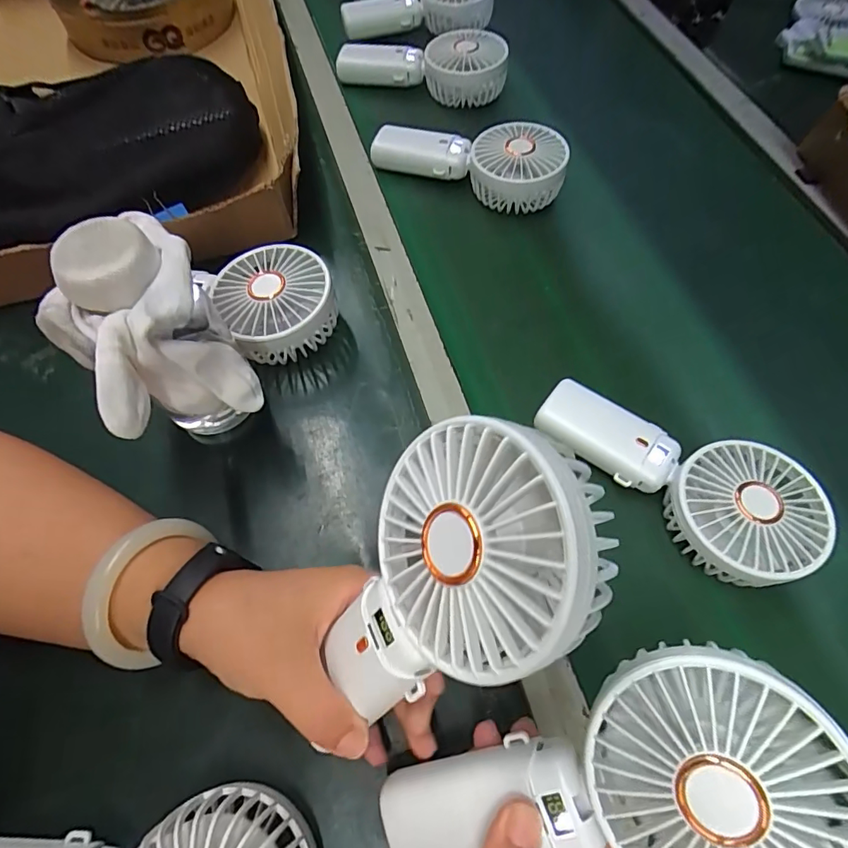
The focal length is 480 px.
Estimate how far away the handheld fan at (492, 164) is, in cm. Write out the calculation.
Opposite edges: (371, 162), (568, 162)
Actual span ≈ 19.1 cm
Apparent span = 568 - 371 = 197 px
Distance = focal length · actual span / apparent span = 480 · 19.1 / 197 = 46.5 cm
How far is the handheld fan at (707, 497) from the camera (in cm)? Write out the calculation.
Opposite edges: (561, 380), (821, 567)
Actual span ≈ 21.5 cm
Apparent span = √((821 - 561)² + (567 - 380)²) = 320 px
Distance = focal length · actual span / apparent span = 480 · 21.5 / 320 = 32.2 cm
